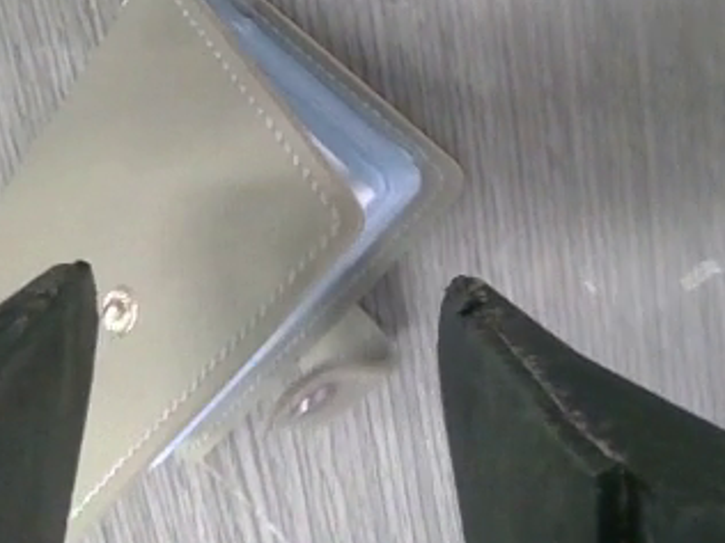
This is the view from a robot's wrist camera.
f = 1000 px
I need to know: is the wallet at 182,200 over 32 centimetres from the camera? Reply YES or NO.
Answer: NO
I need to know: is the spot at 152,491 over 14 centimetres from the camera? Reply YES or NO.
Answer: YES
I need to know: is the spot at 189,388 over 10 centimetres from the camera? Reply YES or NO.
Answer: YES
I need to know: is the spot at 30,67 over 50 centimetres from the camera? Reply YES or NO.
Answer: NO
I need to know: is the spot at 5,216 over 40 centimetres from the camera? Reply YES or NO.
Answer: NO
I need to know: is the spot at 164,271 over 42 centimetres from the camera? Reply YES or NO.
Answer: NO
